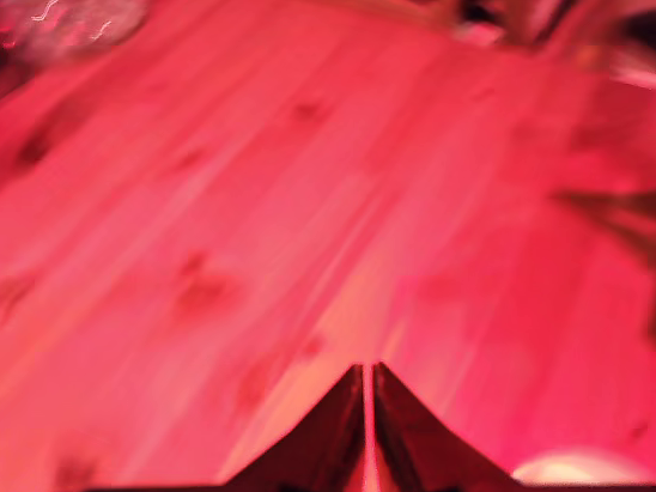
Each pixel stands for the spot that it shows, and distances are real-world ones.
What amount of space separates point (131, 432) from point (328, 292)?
14.5 centimetres

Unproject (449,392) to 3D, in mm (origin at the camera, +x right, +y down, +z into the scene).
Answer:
(72, 86, 315)

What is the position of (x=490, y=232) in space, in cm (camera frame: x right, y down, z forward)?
(11.6, -0.9, 38.4)

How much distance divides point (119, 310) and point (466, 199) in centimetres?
25.8

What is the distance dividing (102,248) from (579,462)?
13.07 inches

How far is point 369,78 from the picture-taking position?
1.627 feet

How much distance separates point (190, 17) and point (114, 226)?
0.280m

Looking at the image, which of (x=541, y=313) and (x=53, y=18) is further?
(x=53, y=18)

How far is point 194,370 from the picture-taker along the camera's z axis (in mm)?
334

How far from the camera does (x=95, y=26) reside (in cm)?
54.8

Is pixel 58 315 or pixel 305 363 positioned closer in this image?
pixel 305 363

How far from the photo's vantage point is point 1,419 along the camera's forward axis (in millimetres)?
323

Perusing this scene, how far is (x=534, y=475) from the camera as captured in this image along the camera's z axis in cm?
23.0

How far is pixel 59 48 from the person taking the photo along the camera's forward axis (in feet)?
1.768

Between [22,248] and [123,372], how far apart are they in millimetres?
140

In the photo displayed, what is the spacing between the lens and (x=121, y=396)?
0.326 meters

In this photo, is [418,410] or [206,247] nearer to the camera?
[418,410]

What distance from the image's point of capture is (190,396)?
1.061 feet

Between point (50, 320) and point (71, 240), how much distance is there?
0.222 ft

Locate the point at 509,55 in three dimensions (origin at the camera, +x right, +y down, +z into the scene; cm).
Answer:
(16.8, -17.6, 50.2)

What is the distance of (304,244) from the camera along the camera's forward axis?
1.269ft

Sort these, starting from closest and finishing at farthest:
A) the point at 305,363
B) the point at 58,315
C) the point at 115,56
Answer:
1. the point at 305,363
2. the point at 58,315
3. the point at 115,56

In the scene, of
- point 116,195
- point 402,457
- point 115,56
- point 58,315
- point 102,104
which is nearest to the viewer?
point 402,457
